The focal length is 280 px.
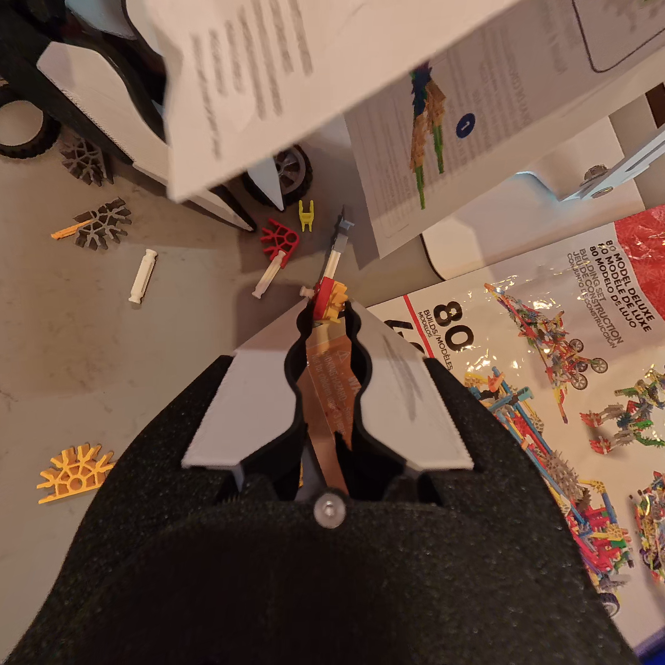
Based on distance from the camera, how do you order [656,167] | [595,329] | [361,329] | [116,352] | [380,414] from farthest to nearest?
[656,167] > [595,329] > [116,352] > [361,329] > [380,414]

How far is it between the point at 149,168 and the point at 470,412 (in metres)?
0.177

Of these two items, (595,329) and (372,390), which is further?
(595,329)

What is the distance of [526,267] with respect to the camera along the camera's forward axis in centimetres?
18.5

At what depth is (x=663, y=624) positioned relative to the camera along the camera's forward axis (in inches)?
6.42

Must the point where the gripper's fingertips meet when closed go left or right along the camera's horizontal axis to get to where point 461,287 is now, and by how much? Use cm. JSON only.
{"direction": "right", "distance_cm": 8.2}

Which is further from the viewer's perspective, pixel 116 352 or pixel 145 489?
pixel 116 352

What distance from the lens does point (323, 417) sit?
0.537ft

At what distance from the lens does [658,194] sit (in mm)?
208

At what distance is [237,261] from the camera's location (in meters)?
0.174

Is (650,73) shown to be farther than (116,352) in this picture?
No

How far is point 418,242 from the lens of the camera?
0.187m

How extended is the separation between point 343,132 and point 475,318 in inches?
6.04

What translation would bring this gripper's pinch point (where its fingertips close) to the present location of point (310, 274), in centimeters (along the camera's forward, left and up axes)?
(2.5, 1.4, 2.2)

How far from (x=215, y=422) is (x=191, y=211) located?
154 mm

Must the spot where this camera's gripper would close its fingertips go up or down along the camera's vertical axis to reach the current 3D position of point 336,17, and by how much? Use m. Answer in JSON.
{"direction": "up", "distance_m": 0.047}

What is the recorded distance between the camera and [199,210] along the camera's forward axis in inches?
6.90

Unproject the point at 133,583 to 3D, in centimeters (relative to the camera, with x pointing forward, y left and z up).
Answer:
(4.3, 3.0, -3.8)

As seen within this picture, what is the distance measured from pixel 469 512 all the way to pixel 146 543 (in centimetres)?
6.0

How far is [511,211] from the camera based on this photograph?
7.52 inches

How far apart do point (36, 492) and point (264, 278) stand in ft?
0.547

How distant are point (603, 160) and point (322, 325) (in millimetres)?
237

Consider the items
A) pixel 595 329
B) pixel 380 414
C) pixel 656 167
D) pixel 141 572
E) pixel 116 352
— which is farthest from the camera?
pixel 656 167

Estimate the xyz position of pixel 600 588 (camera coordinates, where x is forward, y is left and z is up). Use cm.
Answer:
(16.2, -15.5, -14.8)

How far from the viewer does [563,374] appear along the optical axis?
0.179 m

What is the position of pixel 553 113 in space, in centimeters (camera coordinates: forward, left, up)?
(7.5, -5.9, 5.9)

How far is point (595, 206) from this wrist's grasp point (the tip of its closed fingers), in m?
0.204
